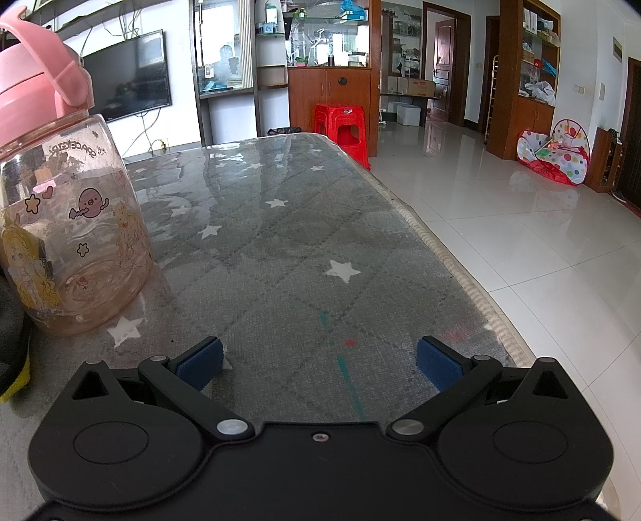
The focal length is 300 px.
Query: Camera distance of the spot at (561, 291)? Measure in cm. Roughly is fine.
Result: 121 cm
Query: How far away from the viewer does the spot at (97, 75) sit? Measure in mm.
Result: 1464 mm
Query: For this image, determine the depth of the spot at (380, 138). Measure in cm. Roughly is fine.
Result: 313 cm
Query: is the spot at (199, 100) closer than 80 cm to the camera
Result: no
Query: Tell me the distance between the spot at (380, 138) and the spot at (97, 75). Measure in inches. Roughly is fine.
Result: 116 in
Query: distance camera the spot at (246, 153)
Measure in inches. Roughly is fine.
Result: 18 in
